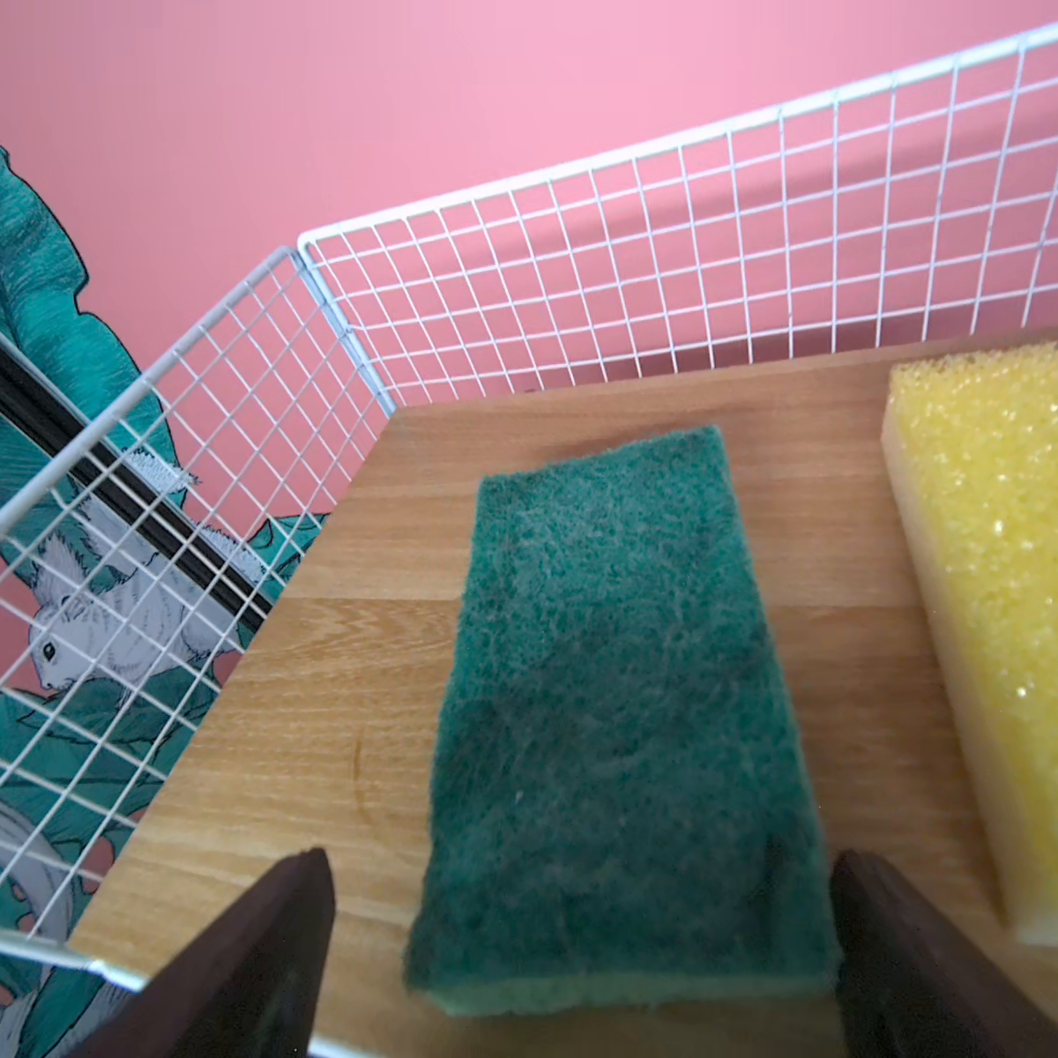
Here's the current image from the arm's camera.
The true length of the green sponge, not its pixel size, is 4.3in.
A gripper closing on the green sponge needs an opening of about 2.7in.
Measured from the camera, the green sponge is 3.8in away.
